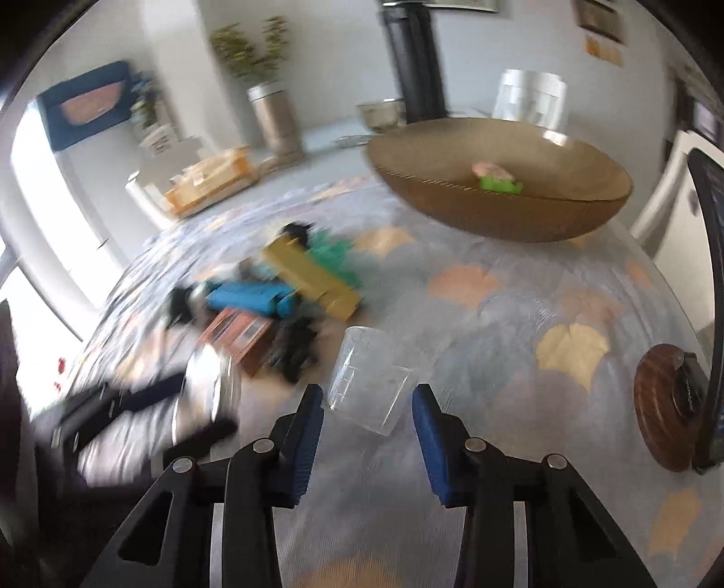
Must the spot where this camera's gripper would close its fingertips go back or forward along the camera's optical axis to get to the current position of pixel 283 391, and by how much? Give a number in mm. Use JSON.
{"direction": "forward", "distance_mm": 36}

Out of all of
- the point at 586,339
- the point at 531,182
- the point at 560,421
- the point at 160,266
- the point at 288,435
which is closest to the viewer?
the point at 288,435

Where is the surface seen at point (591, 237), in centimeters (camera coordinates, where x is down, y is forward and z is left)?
(-8.2, 19.5, -22.1)

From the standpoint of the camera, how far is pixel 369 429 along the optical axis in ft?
0.431

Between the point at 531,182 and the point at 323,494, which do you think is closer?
the point at 323,494

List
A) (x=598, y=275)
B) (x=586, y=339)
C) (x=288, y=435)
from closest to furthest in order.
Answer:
(x=288, y=435), (x=586, y=339), (x=598, y=275)

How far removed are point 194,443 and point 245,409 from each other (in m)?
0.063

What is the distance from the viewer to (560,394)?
0.406 ft

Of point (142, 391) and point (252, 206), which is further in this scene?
point (252, 206)

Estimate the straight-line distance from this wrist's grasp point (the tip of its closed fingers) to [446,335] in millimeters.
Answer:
68

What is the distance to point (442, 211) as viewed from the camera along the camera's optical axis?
6.97 inches

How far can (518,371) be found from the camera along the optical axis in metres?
0.140

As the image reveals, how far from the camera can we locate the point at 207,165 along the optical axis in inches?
16.86

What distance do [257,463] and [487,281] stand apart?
18.4cm

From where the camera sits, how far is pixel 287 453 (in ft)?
0.250

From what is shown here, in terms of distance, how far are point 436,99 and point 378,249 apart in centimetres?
45.2

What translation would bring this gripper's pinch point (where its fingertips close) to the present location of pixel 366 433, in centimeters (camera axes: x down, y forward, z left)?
(2.2, 0.9, 0.0)

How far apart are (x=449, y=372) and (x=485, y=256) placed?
0.110m

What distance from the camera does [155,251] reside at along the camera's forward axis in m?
0.390

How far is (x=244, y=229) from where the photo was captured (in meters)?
0.330

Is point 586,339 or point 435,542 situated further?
point 586,339

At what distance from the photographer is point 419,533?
0.099 metres

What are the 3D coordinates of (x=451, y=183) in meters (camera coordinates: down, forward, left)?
(-0.166, 0.295, -0.105)

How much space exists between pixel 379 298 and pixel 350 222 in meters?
0.120

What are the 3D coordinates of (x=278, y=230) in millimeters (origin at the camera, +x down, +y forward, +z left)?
(-107, 304, 101)

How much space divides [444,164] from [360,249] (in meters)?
0.175

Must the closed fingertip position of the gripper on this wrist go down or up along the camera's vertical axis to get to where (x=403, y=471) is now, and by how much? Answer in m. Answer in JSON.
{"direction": "down", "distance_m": 0.036}
